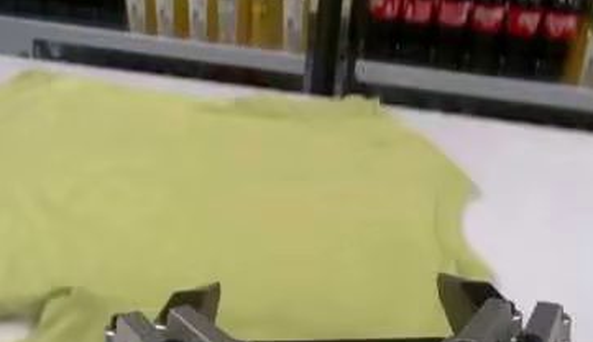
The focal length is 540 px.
How far back from the lens is point (255, 53), in inches? Roughly is fine. Return JSON. -> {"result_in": 40}
How far back from the lens is point (434, 61), in inches? Roughly is fine. Return JSON. -> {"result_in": 38}
How far back from the lens is point (153, 10), in inches? Roughly is fine. Return JSON. -> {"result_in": 41}
How far back from the lens is point (501, 55), in inches? Roughly is fine. Return JSON. -> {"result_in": 37}
How far back from the lens is point (170, 0), in inches? Roughly is fine. Return JSON. -> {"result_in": 40}
How far back from the lens is point (506, 267), in inches? Roughly is fine. Return JSON. -> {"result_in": 17}
